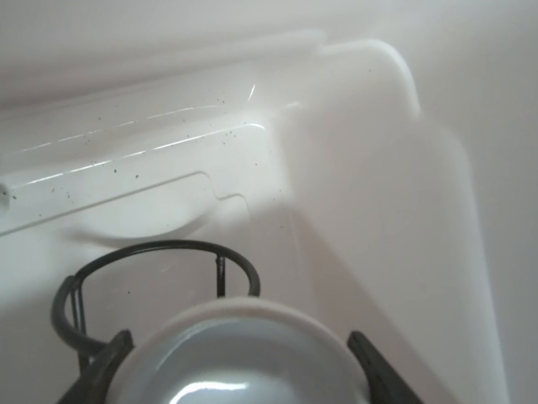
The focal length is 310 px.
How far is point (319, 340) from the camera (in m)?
0.077
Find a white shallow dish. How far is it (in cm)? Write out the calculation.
Pixel: (238, 379)
Opposite edges: (116, 373), (363, 373)
Size in the image = 363 - 116 = 247 px
True size: about 6.0 cm
Distance = focal length * true size / size in the image = 310 * 6.0 / 247 = 7.5 cm
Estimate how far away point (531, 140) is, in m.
0.090
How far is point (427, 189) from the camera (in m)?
0.123
